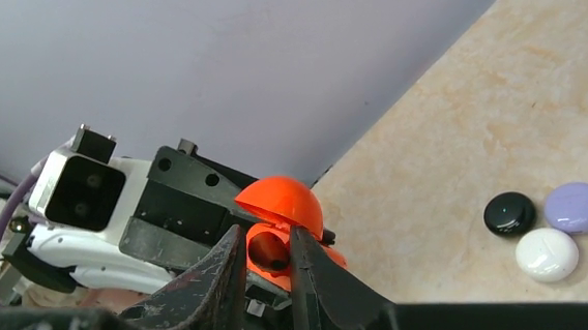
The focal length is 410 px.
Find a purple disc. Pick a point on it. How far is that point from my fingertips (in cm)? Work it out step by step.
Where the fingertips would meet: at (271, 232), depth ≈ 14.9 cm
Purple disc: at (577, 205), depth ≈ 35.6 cm
Forward = object depth − fingertip depth = 35.6 − 14.9 = 20.7 cm
Right of the fingertips ≈ 26.6 cm
Down from the fingertips ≈ 0.5 cm
Distance = √(forward² + right² + down²) = √(20.7² + 26.6² + 0.5²) = 33.7 cm
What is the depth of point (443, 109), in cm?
58.0
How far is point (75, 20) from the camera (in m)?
0.583
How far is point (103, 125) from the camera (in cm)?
67.3
